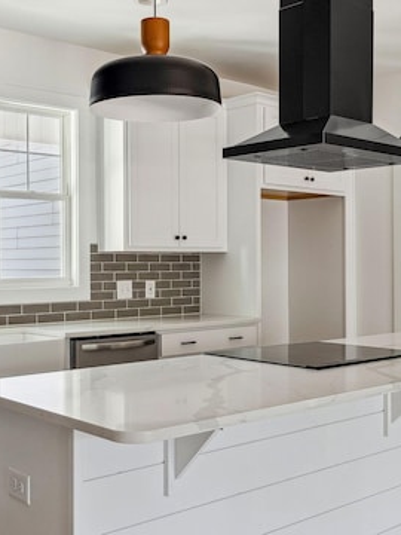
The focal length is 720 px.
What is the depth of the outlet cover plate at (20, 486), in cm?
212.9
